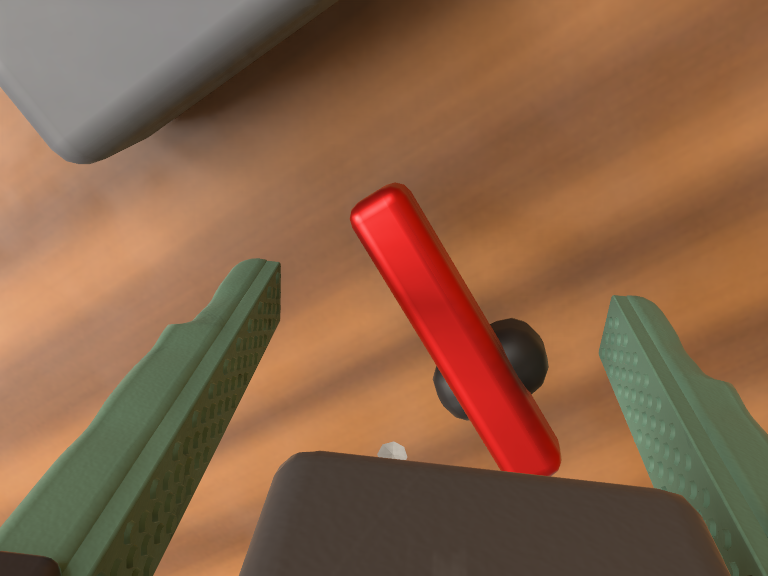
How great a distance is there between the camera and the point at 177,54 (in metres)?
0.139

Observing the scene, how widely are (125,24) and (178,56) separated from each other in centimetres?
1.2

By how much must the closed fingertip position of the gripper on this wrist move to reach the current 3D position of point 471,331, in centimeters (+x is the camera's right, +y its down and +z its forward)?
(0.4, 0.4, -2.5)

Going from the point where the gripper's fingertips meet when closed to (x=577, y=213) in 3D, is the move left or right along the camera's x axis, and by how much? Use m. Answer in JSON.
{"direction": "right", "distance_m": 0.041}

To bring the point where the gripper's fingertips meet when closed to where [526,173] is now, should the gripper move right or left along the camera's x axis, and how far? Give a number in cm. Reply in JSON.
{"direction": "right", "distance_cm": 2.6}

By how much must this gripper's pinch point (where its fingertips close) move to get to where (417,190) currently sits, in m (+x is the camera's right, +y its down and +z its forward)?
(-0.005, -0.033, 0.024)

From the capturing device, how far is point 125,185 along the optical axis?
19.9 cm

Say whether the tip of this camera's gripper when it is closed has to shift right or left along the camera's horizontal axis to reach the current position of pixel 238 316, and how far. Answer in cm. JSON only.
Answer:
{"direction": "left", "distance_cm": 4.4}

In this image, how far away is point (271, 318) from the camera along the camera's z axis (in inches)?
6.36

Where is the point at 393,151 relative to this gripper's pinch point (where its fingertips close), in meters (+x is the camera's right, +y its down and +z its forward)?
(-0.012, -0.043, 0.020)

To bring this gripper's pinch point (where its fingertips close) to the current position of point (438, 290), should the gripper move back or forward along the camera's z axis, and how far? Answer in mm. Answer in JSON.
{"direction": "back", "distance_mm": 26}

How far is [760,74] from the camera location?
17.1 centimetres

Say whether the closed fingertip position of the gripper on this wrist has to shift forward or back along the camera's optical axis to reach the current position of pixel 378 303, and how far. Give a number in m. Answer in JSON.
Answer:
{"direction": "forward", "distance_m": 0.039}

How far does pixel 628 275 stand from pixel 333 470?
16.8 cm

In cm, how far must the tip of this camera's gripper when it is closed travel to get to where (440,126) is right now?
5.2

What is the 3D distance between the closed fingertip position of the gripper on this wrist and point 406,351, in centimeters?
4.8

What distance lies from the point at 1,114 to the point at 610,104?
17.1 cm

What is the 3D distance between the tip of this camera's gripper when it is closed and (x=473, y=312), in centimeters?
2.4

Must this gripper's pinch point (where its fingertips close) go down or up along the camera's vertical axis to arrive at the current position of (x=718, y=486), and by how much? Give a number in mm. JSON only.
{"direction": "down", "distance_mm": 25}

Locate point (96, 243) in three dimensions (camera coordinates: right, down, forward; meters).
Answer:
(-0.089, -0.014, 0.207)
